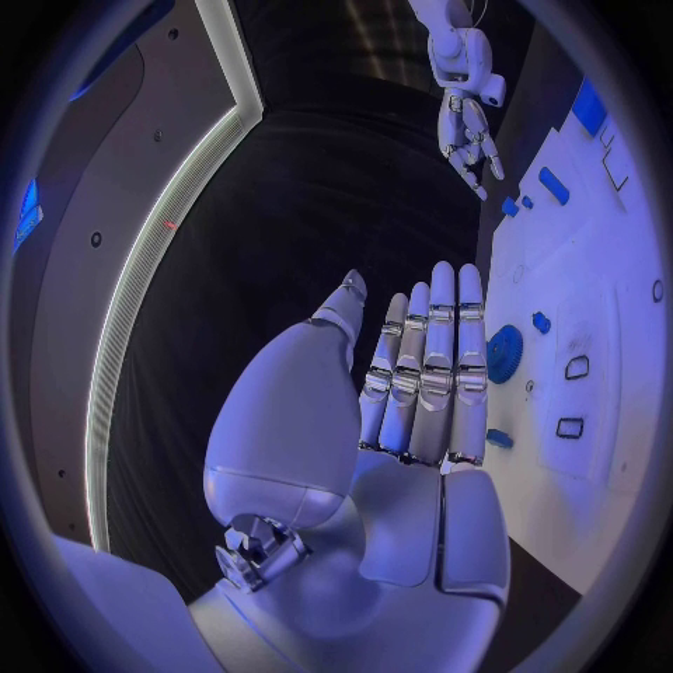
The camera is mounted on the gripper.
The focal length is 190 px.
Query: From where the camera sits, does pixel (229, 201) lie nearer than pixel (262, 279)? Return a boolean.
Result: False
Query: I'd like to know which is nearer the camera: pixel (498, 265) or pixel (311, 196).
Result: Pixel (498, 265)
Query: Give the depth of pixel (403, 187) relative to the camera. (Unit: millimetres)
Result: 727 millimeters
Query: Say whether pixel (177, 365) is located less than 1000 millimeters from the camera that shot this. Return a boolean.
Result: True
